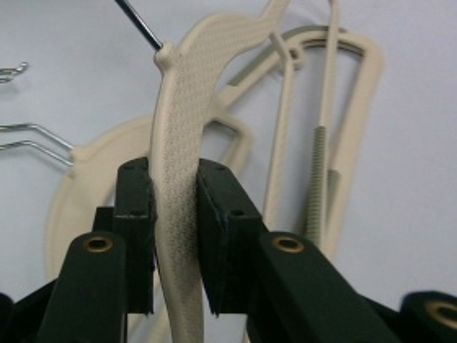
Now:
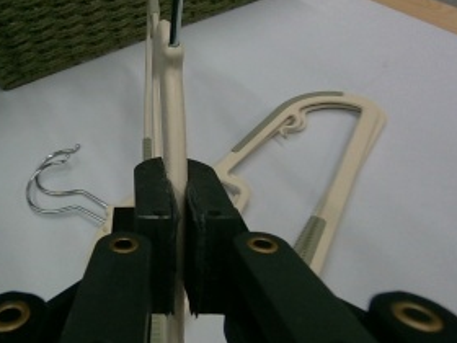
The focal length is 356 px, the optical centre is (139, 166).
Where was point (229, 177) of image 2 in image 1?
[227, 115]
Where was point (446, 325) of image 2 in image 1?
on the gripper
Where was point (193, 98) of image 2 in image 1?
[174, 18]
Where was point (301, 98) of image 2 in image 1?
[300, 31]
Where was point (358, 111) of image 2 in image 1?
[357, 53]
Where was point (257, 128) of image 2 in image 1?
[255, 59]
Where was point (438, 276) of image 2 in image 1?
[452, 235]
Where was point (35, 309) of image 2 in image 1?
on the gripper
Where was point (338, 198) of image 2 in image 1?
[349, 146]
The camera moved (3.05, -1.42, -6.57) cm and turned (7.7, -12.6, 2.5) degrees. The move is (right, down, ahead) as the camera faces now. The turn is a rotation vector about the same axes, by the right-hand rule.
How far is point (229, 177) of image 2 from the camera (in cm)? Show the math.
Same point in image 1: (227, 115)
Lens distortion: small
Corrected for the turn = (227, 115) rotated by (-7.7, 12.6, -2.5) degrees = (313, 155)
Shift in x = 313 - 229 = 84 px
Pixels from centre = 313 - 139 = 174 px
Depth = (focal length * move right - pixels from centre * move ahead) / shift = (356 * 3.05 - 174 * (-6.57)) / 84 = (1085.8 - (-1143.18)) / 84 = 2228.98 / 84 = 26.5 cm
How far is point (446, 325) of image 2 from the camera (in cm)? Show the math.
Same point in image 1: it moves with the camera, so can't triangulate
Depth by eye ≈ 5.3 cm
